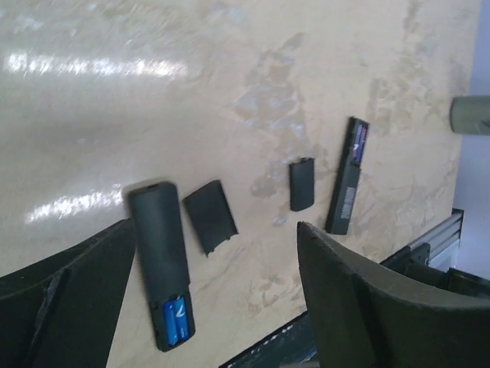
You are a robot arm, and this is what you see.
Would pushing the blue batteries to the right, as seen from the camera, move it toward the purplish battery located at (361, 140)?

Yes.

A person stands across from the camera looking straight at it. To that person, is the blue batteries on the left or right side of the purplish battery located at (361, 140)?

Right.

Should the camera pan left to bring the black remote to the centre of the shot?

Yes.

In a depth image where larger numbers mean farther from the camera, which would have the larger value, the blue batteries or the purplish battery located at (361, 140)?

The purplish battery.

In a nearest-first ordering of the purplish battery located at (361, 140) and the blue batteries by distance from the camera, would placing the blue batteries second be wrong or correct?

Wrong.

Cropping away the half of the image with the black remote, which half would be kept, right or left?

Right.

